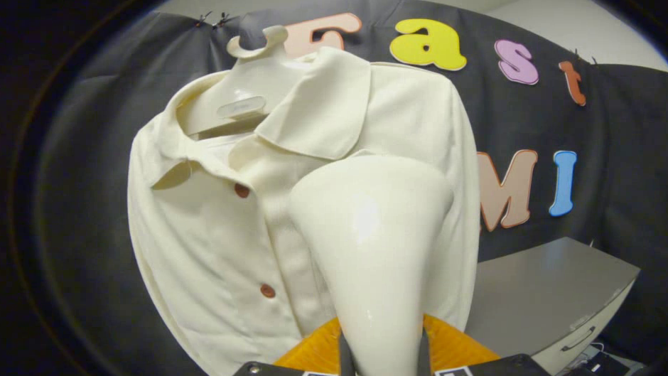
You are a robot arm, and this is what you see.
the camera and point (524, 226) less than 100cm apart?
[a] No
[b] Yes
[b]
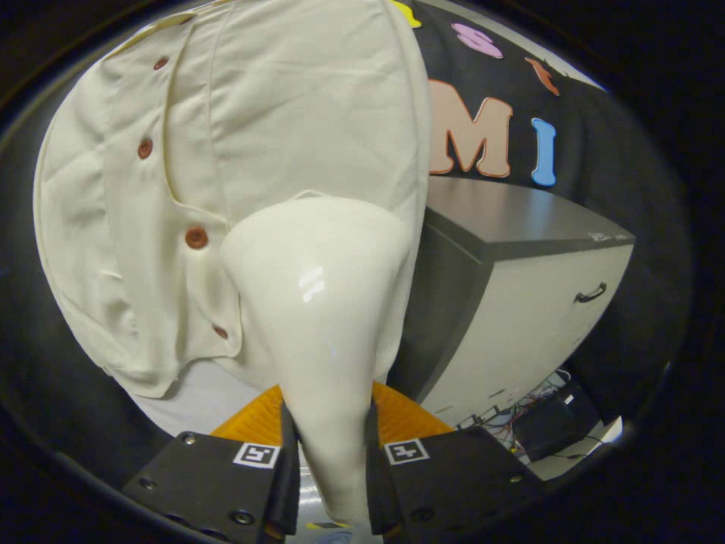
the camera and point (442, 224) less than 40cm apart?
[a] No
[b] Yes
[b]
